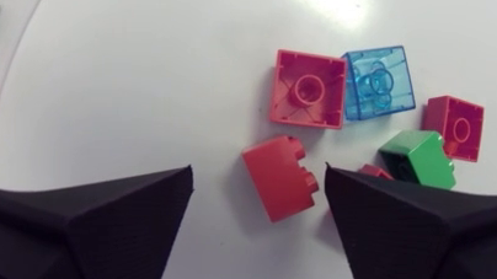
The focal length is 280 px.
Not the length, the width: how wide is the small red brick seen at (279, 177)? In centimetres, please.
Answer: Best guess: 2.1 cm.
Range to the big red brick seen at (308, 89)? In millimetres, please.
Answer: 125 mm from the camera.
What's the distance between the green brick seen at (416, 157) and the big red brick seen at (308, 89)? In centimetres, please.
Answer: About 6.0 cm.
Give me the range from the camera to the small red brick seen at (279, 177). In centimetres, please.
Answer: It's roughly 10.7 cm from the lens.
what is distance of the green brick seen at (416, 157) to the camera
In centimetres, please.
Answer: That's 10.9 cm.
